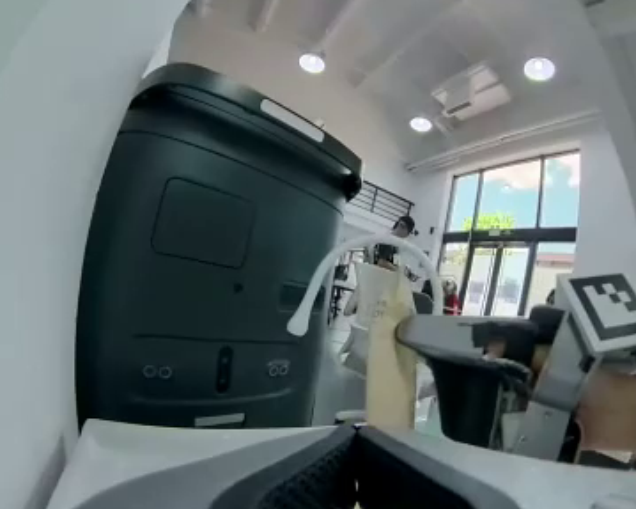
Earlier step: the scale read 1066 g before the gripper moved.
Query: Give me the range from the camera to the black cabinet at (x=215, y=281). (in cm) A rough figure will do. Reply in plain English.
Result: The depth is 45 centimetres.
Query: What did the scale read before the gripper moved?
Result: 1066 g
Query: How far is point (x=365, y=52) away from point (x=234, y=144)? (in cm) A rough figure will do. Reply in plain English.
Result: 568 centimetres or so.
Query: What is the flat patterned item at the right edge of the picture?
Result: It is a square black-and-white marker.
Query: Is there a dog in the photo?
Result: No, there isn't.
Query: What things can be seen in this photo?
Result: A large dark machine, a curved white tube, a pale upright object, a black-and-white marker, a person, ceiling lights and tall windows are in view.
